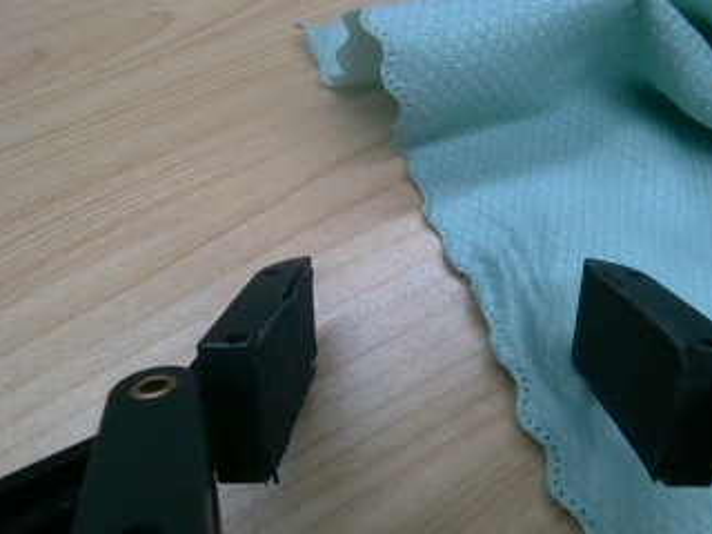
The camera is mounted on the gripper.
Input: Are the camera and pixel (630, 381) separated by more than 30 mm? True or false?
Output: True.
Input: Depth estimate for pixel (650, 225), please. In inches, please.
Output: Estimated at 4.7 in.
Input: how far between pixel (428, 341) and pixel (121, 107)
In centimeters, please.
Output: Somewhere around 12.0 cm.
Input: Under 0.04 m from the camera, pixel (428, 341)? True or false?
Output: False.
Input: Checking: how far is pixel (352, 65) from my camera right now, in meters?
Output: Approximately 0.144 m.
